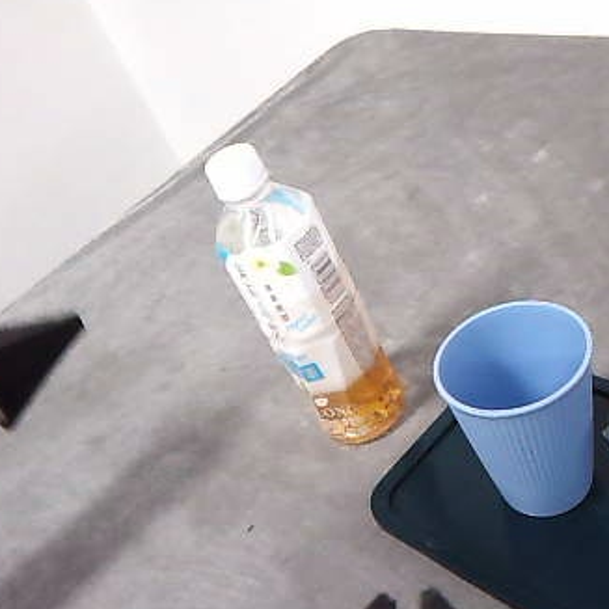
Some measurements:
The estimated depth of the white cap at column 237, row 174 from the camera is 45.6 cm.
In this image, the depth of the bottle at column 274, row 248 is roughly 47.2 cm.
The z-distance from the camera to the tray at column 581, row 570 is 45.8 cm.
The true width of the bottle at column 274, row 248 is 6.2 cm.
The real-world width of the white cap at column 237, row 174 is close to 3.1 cm.
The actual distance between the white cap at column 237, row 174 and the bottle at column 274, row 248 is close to 4.4 cm.
